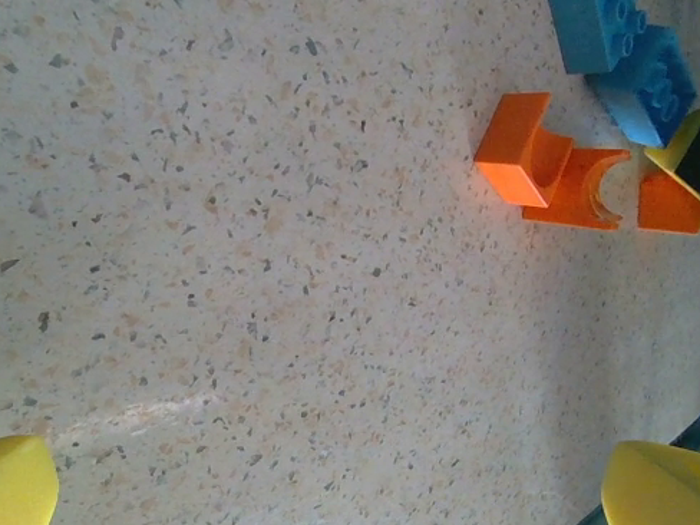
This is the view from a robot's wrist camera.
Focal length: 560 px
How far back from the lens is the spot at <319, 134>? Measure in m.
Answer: 0.159 m from the camera.
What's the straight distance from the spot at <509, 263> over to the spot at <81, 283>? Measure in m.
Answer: I get 0.182 m.
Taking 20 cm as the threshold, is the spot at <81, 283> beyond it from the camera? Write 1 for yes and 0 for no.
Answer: 0
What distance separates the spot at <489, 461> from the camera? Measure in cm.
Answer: About 27.1 cm.
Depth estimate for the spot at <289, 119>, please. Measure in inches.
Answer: 5.9 in.
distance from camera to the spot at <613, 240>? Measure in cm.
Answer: It's roughly 32.8 cm from the lens.
